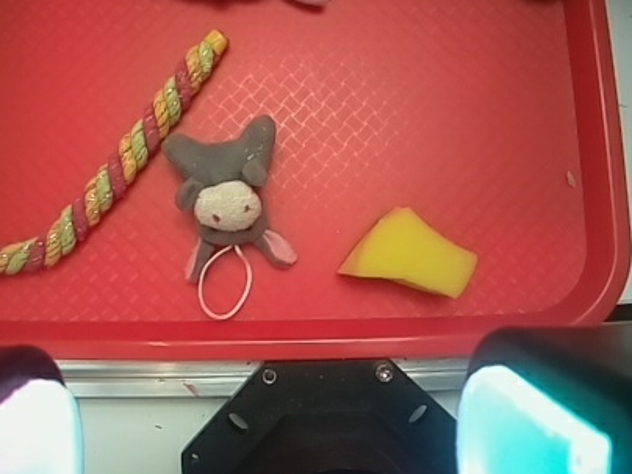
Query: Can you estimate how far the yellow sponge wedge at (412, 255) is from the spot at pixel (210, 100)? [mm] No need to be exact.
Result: About 146 mm.
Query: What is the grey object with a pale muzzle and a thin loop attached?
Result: A small toy animal
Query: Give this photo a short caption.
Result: Assorted small items on a red tray
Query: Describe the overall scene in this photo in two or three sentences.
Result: A red tray with a textured base holds a twisted multicoloured rope-like item, a small grey animal toy with a loop, and a yellow wedge-shaped piece. Parts of the gripper, including a black mount and brightly lit tips, show along the bottom edge. Bits of other objects are just visible at the top.
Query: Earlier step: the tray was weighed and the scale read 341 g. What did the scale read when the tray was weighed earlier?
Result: 341 g
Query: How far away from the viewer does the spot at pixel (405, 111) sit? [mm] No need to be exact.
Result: About 309 mm.
